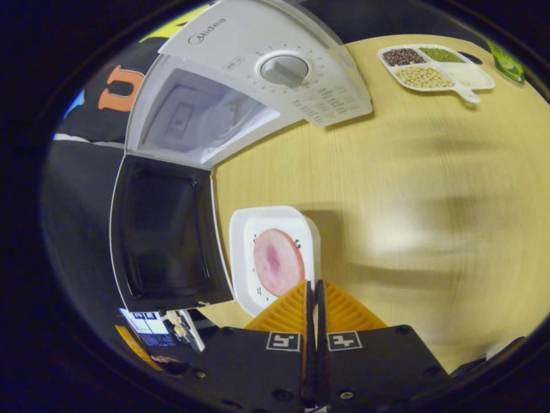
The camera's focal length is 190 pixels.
Which is nearer in depth, the wooden table seen at 427,201 or the white plate seen at 249,229?
Answer: wooden table
Camera-to-point 452,145 range, in inches? Just the number.
Answer: 4.7
What's the as-the-crow-flies distance from the wooden table seen at 427,201 to point 236,239, in inches? Just the number.
Answer: 9.5
From the camera, how far is point 243,227, in inches? Just the number.
Answer: 9.8
